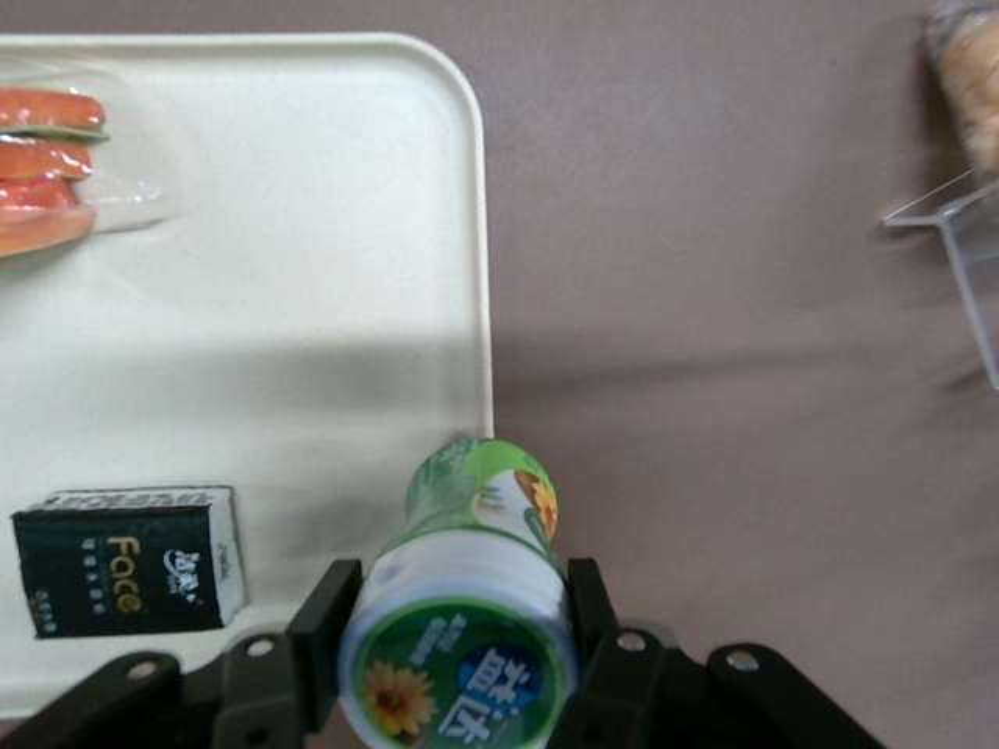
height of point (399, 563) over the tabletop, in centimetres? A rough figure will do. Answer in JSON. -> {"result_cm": 13}
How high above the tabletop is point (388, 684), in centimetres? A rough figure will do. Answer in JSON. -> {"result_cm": 14}
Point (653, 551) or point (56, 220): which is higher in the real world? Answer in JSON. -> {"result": "point (56, 220)"}
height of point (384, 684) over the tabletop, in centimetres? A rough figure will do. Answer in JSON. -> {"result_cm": 14}
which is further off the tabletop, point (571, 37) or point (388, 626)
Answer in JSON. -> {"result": "point (388, 626)"}
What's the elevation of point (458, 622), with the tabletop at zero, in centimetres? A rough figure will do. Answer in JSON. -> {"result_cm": 14}
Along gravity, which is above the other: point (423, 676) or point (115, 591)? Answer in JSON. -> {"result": "point (423, 676)"}
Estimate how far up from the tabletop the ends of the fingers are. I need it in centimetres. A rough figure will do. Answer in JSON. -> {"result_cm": 11}
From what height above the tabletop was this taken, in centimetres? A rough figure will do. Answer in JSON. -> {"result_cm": 25}
